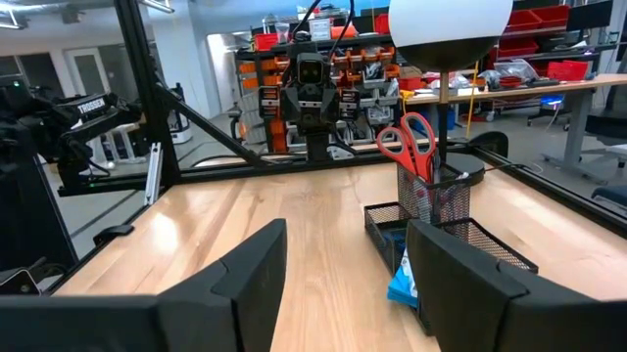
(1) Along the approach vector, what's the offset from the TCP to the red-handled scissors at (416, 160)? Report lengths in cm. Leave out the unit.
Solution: 31
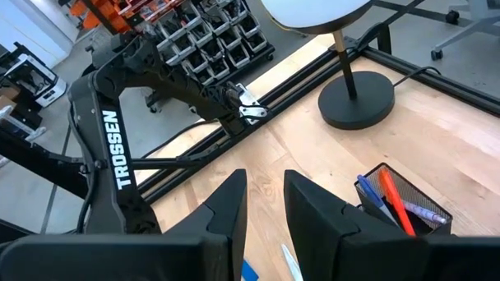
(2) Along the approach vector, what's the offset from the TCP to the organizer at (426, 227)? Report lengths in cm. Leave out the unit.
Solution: 18
